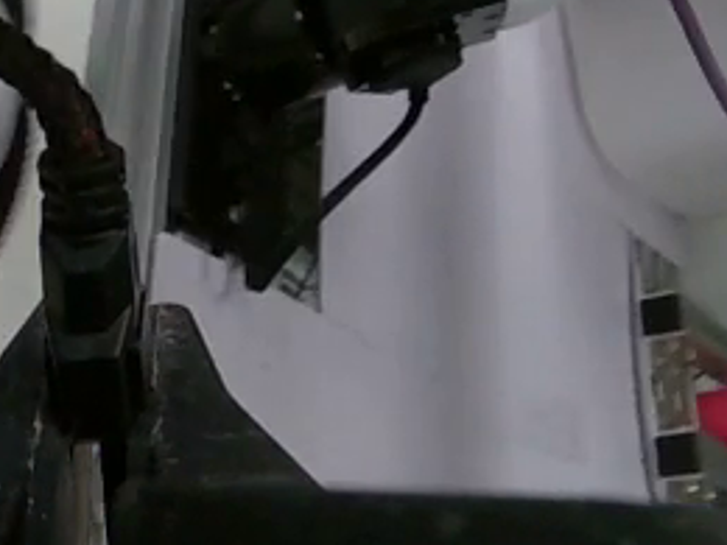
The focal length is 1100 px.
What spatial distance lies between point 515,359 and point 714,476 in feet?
0.759

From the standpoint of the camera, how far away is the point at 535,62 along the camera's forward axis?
85.3 cm

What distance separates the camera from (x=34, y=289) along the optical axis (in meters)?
0.411

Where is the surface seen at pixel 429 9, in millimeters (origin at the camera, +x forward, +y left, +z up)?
(445, -25, 105)

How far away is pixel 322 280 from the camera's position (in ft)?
1.866

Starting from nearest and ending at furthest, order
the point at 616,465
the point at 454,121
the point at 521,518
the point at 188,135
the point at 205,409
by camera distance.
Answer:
the point at 521,518 → the point at 205,409 → the point at 188,135 → the point at 454,121 → the point at 616,465

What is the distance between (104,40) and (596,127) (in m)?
0.507

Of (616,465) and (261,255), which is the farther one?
(616,465)

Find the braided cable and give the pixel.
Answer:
(29, 93)

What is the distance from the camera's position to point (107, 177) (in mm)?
103

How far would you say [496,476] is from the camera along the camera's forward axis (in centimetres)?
65.8

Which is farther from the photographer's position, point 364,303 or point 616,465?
point 616,465

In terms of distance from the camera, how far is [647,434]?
848mm

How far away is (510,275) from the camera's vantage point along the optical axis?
0.734m

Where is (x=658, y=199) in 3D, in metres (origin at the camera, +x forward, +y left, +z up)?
(0.945, -0.234, 0.061)

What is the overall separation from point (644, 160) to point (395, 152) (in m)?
0.303

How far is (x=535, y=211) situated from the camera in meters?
0.789
